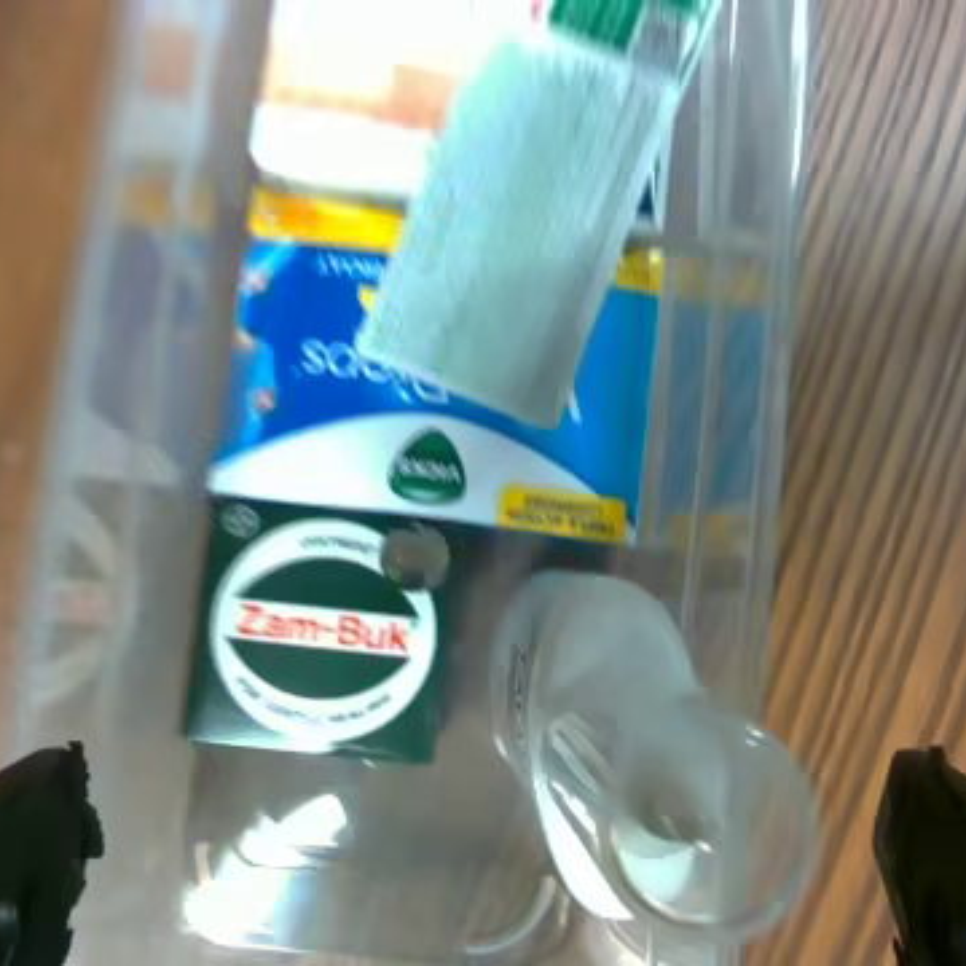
For the TCP to aim directly at the container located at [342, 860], the required in-plane correction is four centimetres to the left and fourteen centimetres down.
The gap between the jaw tips and the dark green Zam-Buk box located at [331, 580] is about fourteen centimetres.
